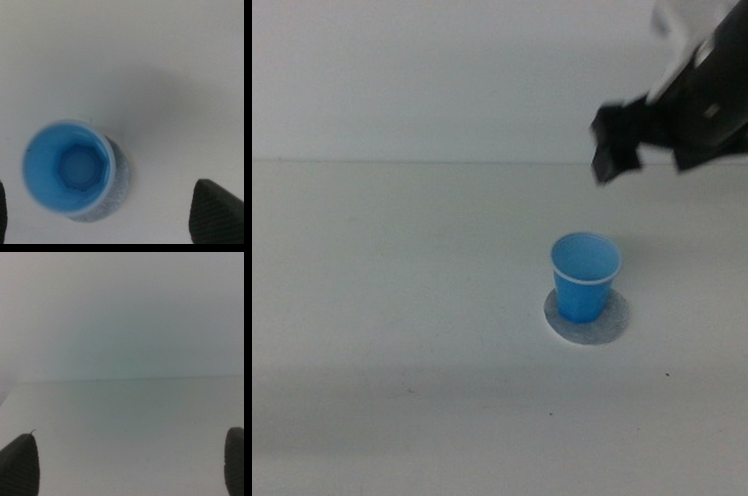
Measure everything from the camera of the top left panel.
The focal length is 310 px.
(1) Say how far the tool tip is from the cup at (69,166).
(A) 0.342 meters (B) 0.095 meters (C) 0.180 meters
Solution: (C) 0.180 meters
